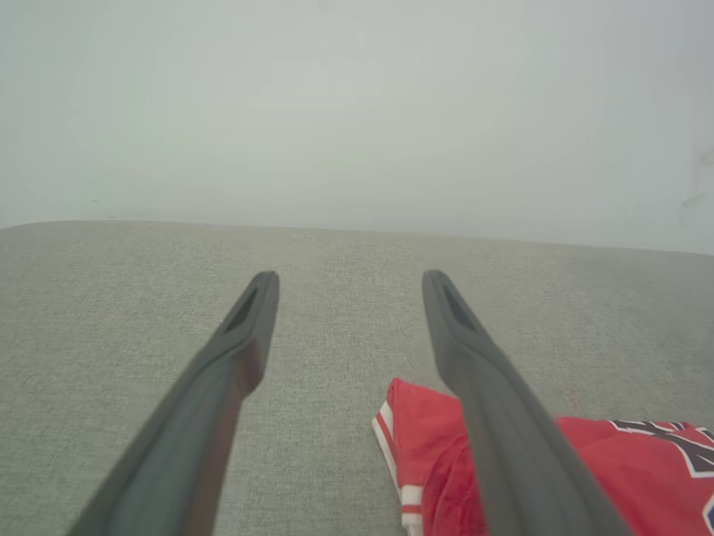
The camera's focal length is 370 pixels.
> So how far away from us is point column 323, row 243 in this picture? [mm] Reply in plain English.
From the lens, point column 323, row 243 is about 424 millimeters away.
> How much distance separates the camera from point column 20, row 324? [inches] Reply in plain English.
Point column 20, row 324 sits 10.7 inches from the camera.
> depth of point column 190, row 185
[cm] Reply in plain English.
The distance between the lens and point column 190, row 185 is 61.4 centimeters.
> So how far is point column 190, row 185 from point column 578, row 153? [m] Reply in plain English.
Point column 190, row 185 and point column 578, row 153 are 0.673 meters apart.
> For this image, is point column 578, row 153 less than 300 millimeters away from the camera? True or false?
false
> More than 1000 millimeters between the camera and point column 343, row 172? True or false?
false
